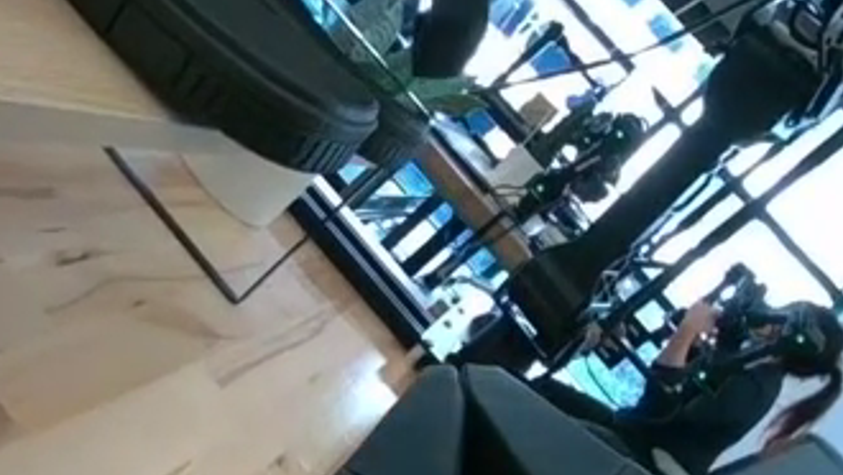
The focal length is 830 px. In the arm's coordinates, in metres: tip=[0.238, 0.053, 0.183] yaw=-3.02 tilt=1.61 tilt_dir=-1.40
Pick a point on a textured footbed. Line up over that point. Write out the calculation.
Textured footbed: pixel (208, 34)
Where the gripper would land: below the picture
Gap right in the picture: about -0.075 m
Gap up in the picture: about 0.139 m
Picture right, in the arm's axes = (cos(yaw), sin(yaw)) = (cos(-3.02), sin(-3.02)) = (-0.993, -0.121)
Picture up, in the arm's axes = (-sin(yaw), cos(yaw)) = (0.121, -0.993)
Move = gap right * picture right + gap up * picture up = -0.075 * (-0.993, -0.121) + 0.139 * (0.121, -0.993) = (0.091, -0.129) m
Target = tip + move = (0.238, 0.053) + (0.091, -0.129) = (0.329, -0.076) m
Distance to move = sqrt(0.091^2 + (-0.129)^2) = 0.158 m
Lined up to begin with (within 0.02 m)? 0.158 >= 0.02, so no
